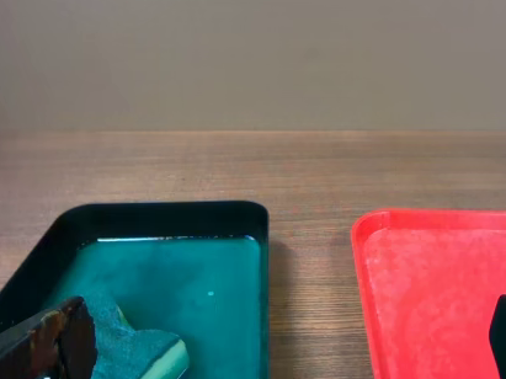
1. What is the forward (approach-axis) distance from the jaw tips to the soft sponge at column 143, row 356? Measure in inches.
3.8 in.
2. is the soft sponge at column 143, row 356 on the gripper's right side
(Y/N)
N.
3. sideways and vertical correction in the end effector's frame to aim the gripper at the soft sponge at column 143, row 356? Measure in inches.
3.6 in to the left; 5.1 in down.
